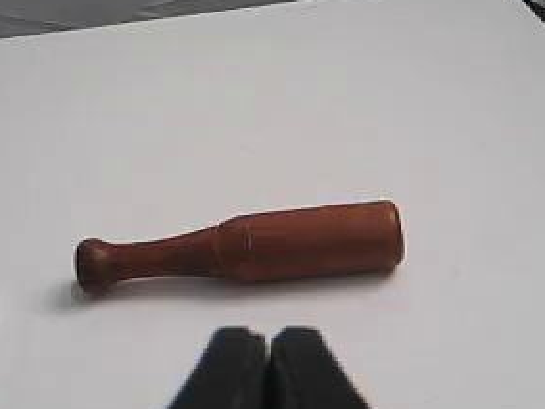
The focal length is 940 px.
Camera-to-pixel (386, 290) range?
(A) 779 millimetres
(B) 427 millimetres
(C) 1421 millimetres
B
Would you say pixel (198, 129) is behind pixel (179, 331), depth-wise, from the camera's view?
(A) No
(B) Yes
B
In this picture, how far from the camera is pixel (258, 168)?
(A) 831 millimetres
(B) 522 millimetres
B
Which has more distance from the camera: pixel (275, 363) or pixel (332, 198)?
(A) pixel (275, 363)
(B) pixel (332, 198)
B
